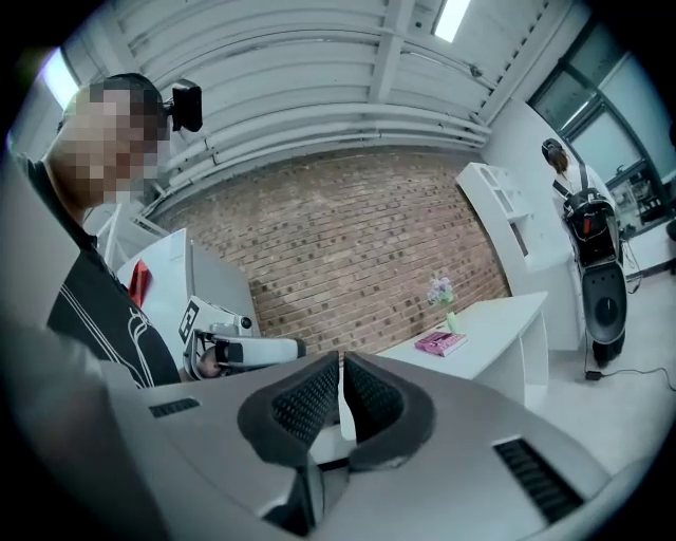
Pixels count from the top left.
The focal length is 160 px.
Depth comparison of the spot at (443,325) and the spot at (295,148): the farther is the spot at (295,148).
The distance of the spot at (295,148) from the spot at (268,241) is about 98.8 cm.
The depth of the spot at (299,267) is 109.3 cm.
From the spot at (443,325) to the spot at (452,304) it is 24.4 cm.
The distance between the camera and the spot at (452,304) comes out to 111.7 cm.
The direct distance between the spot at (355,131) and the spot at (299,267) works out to 147.2 cm.
